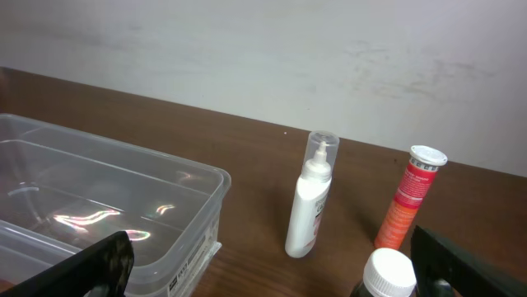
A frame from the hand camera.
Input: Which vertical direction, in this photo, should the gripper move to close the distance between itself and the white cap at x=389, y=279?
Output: down
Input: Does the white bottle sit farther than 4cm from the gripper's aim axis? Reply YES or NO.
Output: YES
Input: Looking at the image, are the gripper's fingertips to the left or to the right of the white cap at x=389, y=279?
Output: left
